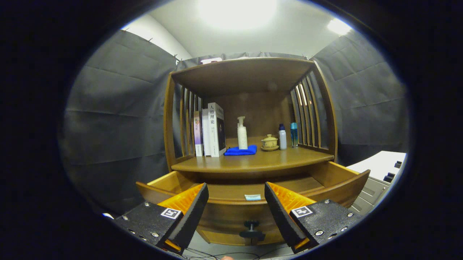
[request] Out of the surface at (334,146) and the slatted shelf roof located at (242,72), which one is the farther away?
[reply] The slatted shelf roof located at (242,72) is farther.
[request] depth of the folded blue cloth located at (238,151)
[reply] It's 52 centimetres away.
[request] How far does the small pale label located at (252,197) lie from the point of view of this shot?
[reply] The small pale label located at (252,197) sits about 30 centimetres away.
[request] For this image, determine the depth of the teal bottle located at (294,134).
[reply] The depth is 55 centimetres.
